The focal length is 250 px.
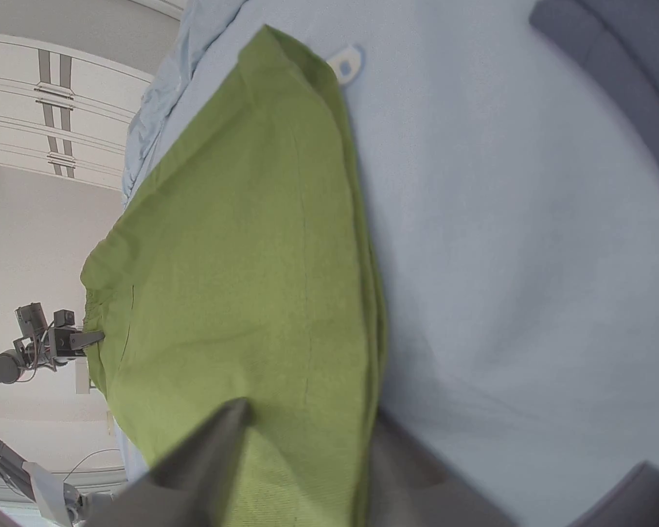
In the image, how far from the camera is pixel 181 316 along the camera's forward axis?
0.585ft

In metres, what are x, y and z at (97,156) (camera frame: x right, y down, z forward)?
(-1.668, -0.825, 1.298)

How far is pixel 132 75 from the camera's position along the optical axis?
0.790 meters

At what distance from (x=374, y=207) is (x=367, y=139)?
2.6cm

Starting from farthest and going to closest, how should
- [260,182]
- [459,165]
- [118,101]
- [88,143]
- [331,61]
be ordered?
[88,143]
[118,101]
[260,182]
[331,61]
[459,165]

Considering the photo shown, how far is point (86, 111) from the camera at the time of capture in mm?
886

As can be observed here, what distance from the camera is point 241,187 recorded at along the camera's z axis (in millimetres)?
148

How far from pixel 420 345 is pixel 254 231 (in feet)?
0.351

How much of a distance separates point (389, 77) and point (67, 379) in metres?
3.854

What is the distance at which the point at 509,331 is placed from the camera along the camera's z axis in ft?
0.164

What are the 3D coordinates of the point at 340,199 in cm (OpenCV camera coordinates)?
(0.5, -2.7, 10.6)

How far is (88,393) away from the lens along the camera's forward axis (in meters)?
1.994

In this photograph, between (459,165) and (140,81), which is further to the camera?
(140,81)

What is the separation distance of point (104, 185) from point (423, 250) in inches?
108.69

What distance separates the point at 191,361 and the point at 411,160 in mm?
184

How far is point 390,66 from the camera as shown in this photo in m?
0.081

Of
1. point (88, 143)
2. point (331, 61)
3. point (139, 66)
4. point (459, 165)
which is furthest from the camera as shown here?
point (88, 143)

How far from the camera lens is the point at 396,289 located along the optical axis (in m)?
0.072

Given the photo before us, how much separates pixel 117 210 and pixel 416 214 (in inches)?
117.12

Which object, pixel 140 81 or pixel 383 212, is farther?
pixel 140 81

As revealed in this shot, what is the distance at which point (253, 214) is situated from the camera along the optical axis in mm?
140

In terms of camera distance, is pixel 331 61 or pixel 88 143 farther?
pixel 88 143

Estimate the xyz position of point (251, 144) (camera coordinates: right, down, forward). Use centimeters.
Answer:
(-4.7, -7.5, 14.4)
